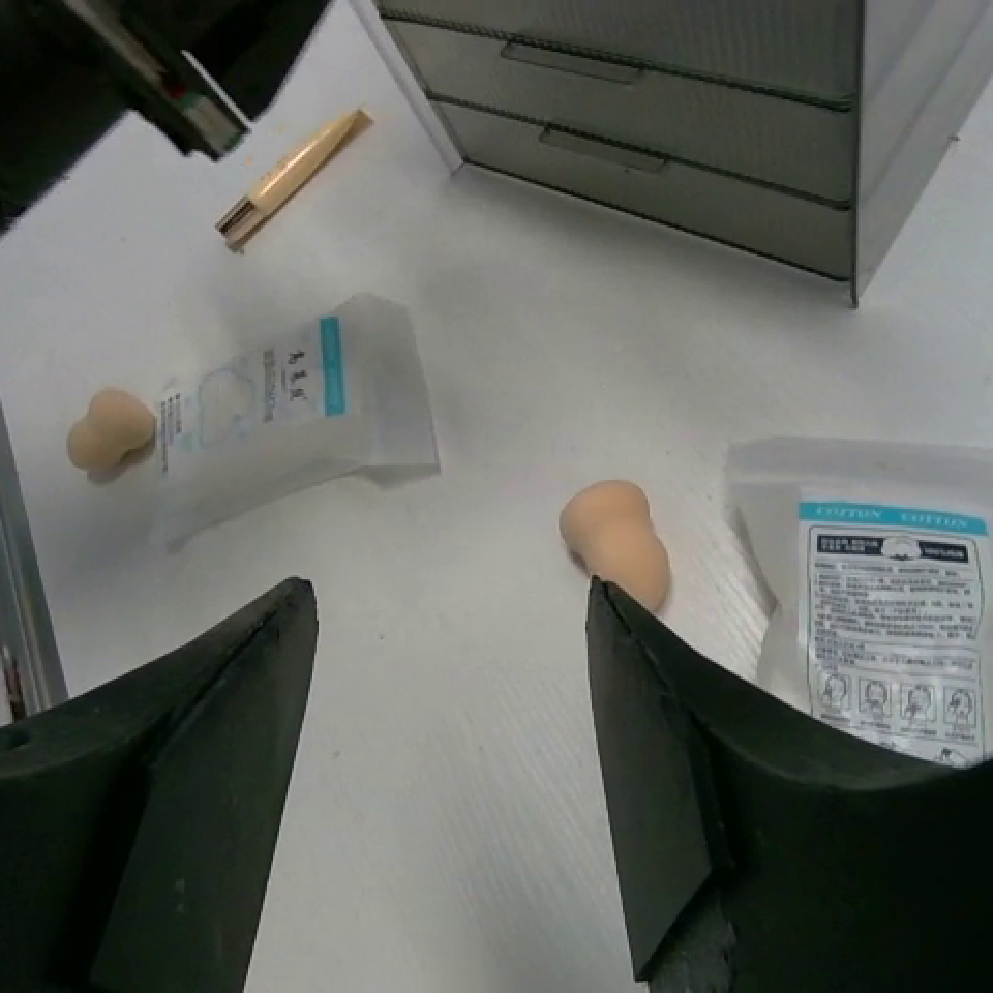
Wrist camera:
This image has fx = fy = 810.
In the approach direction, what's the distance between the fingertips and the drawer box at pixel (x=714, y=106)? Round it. 0.23 m
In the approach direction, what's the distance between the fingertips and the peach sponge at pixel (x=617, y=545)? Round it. 0.11 m
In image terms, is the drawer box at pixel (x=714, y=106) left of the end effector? no
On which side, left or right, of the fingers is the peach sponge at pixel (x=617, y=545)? right
